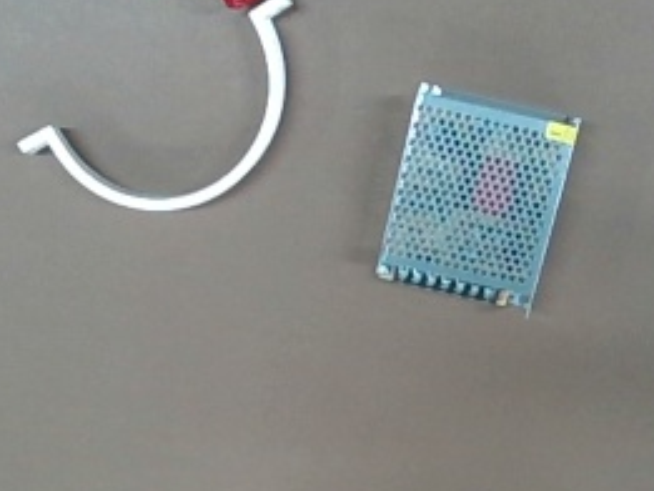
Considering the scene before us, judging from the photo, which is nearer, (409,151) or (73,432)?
(409,151)

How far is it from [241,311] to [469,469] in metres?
0.19

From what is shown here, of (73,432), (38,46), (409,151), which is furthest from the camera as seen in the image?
(73,432)

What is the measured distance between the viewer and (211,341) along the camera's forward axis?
0.67m

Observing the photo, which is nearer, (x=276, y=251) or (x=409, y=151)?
(x=409, y=151)

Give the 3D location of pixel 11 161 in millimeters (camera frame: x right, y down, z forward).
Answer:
(-212, -56, 654)

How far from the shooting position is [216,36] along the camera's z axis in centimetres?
63.2

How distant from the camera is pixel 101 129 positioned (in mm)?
647

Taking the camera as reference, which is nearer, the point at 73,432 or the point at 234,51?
the point at 234,51

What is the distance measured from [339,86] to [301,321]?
160mm

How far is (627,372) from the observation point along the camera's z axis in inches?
25.80

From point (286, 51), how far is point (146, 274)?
0.18 metres

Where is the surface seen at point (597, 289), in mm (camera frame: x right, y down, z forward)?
(181, 29, 647)

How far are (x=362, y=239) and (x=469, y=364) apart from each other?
113 millimetres

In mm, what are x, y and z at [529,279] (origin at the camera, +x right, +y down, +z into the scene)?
(128, 21, 612)

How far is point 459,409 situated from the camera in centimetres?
66.6

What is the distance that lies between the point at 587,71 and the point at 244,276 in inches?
10.33

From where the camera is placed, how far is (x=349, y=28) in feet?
2.06

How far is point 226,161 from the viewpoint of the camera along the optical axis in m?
0.65

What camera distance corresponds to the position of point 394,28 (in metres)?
0.62

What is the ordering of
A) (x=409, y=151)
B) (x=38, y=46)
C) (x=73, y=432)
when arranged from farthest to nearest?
(x=73, y=432)
(x=38, y=46)
(x=409, y=151)

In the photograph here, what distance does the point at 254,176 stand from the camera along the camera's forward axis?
64.6cm

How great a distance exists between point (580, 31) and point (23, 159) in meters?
0.38
